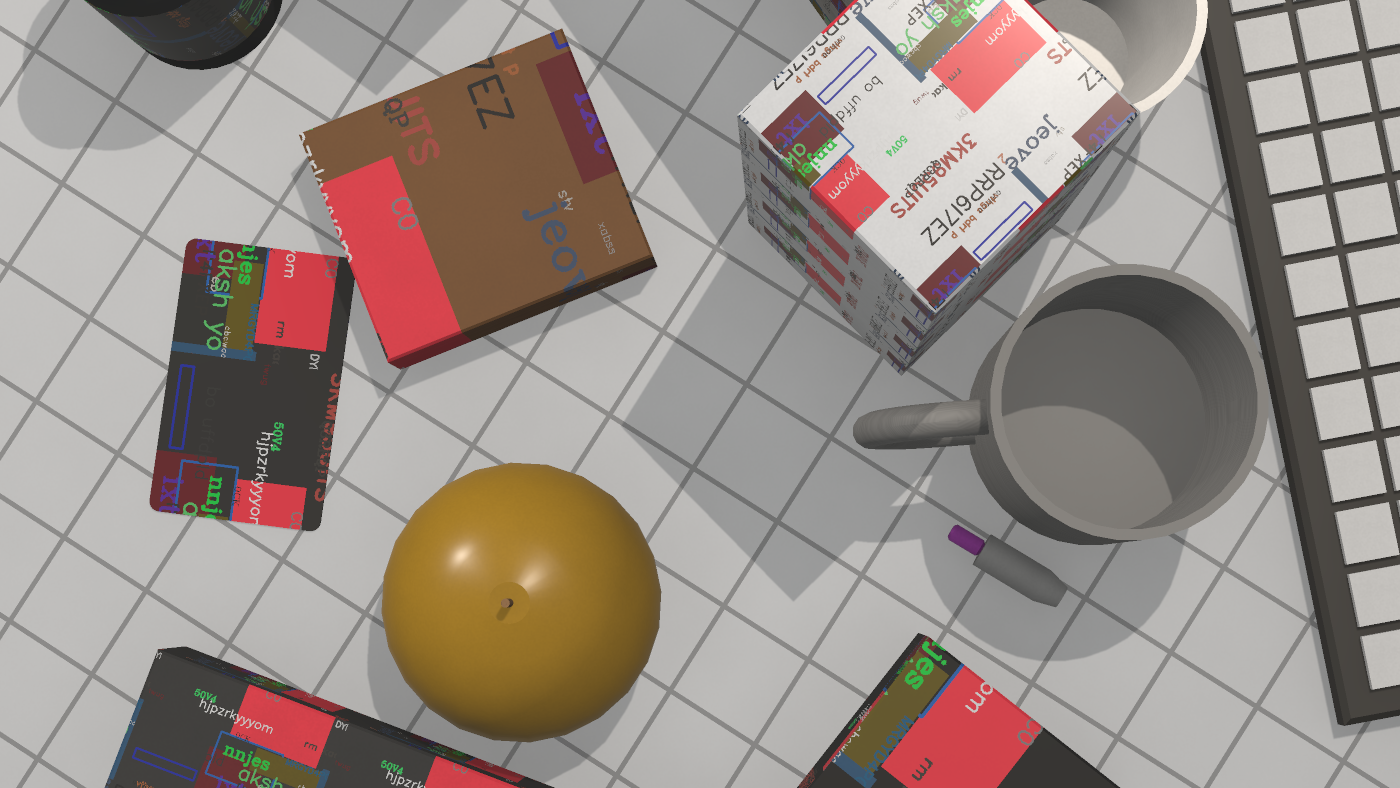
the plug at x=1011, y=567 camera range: 82.4 cm.
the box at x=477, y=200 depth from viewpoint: 81.9 cm.
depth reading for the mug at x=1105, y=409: 83.4 cm.
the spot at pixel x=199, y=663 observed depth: 80.7 cm.
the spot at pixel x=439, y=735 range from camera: 83.7 cm.
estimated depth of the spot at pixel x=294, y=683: 84.0 cm.
